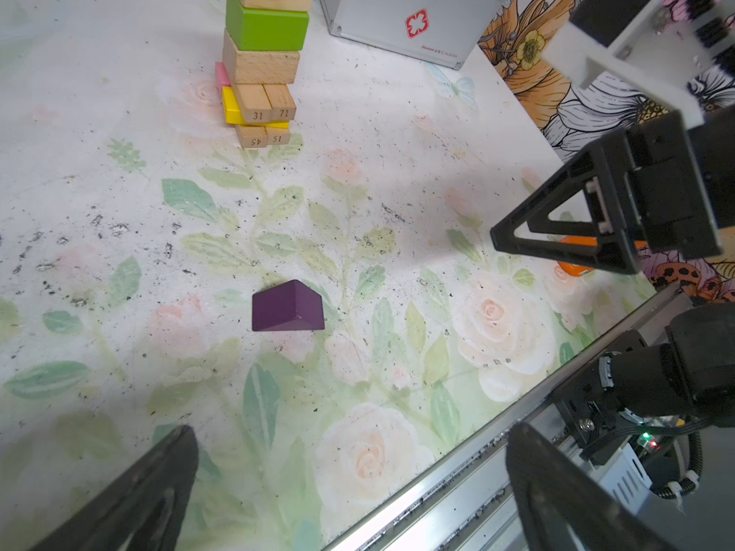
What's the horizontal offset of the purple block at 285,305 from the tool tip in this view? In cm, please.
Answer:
Left 4.9 cm
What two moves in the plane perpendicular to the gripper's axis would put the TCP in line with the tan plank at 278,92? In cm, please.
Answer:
Left 6.8 cm, then up 8.6 cm
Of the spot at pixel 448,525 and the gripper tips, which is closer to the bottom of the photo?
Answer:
The spot at pixel 448,525
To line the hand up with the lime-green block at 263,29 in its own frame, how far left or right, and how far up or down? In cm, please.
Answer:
Left 7.1 cm, then up 12.9 cm
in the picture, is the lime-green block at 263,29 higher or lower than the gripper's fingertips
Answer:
Higher
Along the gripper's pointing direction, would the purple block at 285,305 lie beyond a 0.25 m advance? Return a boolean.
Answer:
False
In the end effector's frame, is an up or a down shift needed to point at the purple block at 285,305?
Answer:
Down
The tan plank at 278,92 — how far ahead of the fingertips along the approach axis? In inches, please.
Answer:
About 11.1 in
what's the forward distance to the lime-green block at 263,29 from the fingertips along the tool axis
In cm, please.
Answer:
About 25.3 cm
